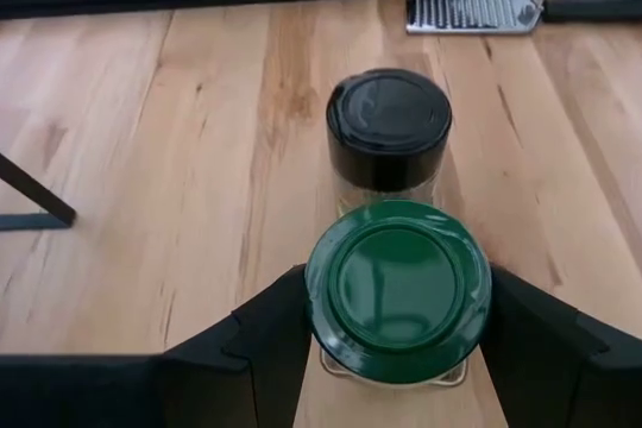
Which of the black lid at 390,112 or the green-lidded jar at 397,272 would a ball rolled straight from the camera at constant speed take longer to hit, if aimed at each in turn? the black lid
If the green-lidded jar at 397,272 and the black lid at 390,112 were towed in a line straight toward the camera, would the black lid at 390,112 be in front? no
